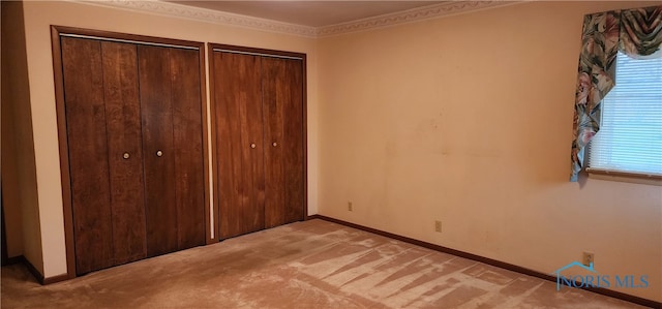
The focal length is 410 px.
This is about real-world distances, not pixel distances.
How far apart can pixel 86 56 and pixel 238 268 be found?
2.10 meters

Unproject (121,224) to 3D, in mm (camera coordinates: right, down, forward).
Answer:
(-1800, 604, 3539)

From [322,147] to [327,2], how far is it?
1892mm

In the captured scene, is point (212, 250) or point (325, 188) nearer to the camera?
point (212, 250)

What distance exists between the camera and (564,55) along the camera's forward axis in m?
3.02

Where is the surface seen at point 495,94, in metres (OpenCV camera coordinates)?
(1.37, -0.50, 3.42)

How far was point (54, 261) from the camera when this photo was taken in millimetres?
3203

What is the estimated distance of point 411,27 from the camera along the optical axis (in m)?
3.96

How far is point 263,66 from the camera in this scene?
4.41 meters

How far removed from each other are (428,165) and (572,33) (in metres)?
1.60

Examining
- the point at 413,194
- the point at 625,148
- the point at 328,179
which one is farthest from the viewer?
the point at 328,179

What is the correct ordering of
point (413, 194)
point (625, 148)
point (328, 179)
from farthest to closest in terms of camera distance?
1. point (328, 179)
2. point (413, 194)
3. point (625, 148)

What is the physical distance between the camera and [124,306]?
283cm

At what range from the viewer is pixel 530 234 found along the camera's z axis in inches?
131

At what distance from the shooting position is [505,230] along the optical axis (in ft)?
11.4

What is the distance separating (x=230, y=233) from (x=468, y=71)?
111 inches

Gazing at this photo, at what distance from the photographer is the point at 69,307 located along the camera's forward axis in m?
2.81

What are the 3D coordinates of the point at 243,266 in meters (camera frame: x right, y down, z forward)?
(-0.75, 0.96, 3.54)

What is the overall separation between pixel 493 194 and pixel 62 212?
11.5ft

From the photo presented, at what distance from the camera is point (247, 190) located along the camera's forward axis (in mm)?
4438

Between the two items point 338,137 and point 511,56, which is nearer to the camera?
point 511,56

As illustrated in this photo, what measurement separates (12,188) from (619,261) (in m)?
4.91

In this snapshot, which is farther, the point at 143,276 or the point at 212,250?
the point at 212,250
